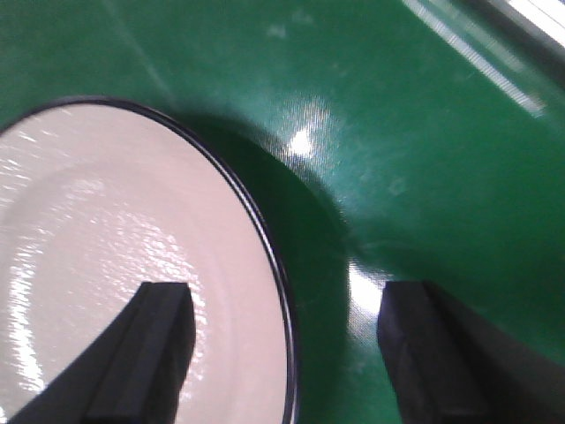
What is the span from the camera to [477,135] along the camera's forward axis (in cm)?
18.6

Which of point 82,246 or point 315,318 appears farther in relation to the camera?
point 82,246

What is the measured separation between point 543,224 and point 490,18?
8.7 centimetres

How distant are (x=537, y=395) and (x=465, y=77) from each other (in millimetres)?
152

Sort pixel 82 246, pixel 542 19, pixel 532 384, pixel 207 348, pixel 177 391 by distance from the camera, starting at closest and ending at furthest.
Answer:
pixel 532 384
pixel 177 391
pixel 542 19
pixel 207 348
pixel 82 246

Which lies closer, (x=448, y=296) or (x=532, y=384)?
(x=532, y=384)

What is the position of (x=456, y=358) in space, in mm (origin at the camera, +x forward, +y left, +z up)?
(82, -33, -30)

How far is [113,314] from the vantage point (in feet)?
0.76

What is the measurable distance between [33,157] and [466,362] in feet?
0.73

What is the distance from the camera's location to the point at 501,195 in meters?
0.18

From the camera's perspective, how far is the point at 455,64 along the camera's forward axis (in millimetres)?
187

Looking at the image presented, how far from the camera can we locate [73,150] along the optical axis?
0.716 ft

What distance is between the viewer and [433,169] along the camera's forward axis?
192 mm

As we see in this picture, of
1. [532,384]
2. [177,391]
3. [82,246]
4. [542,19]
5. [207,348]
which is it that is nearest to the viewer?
[532,384]

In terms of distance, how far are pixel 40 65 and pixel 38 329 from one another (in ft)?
0.52

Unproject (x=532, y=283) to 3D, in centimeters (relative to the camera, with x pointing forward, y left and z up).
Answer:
(17.8, -10.2, -3.5)

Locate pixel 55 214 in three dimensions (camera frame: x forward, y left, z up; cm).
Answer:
(24.1, 12.4, -0.9)

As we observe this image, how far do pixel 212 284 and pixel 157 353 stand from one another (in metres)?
0.12

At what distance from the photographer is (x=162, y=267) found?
0.22 metres

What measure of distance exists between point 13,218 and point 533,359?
253 millimetres

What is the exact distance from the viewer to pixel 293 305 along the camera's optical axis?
172 millimetres

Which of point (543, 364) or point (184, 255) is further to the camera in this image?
point (184, 255)

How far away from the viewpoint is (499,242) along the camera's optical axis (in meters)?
0.18
